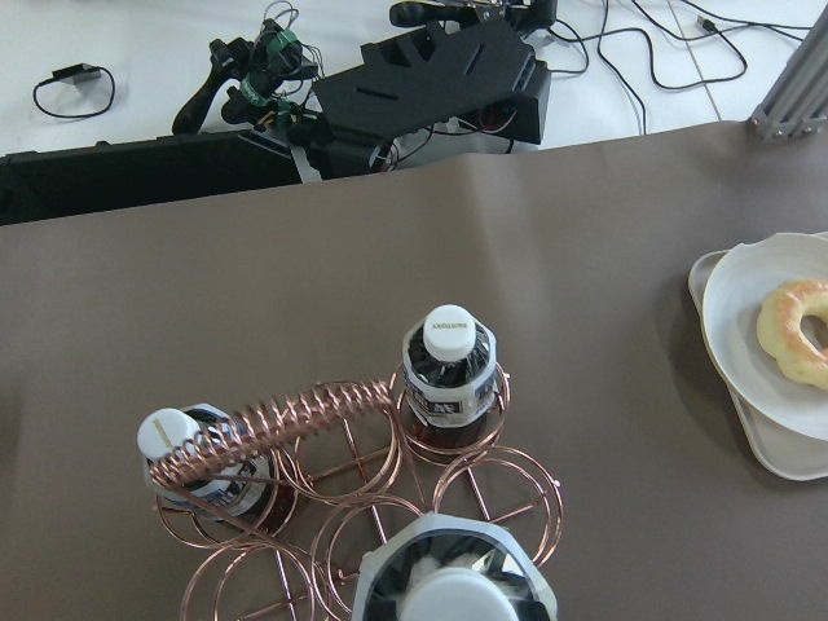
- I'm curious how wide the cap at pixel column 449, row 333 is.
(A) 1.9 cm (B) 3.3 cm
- B
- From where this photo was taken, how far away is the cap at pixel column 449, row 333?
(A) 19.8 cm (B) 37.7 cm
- B
